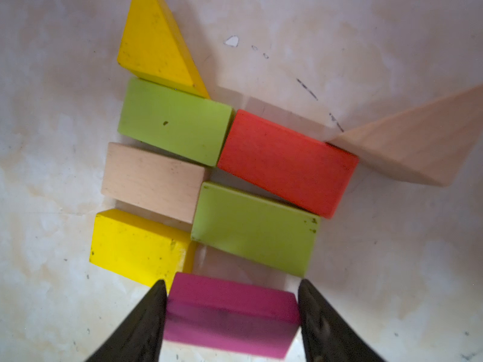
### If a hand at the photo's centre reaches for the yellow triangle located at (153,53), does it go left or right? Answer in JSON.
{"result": "left"}

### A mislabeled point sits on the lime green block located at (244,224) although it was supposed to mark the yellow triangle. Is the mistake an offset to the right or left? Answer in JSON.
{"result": "right"}

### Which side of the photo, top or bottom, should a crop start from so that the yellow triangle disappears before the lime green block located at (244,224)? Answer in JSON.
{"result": "top"}

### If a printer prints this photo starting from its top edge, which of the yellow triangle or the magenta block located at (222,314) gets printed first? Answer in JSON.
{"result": "the yellow triangle"}

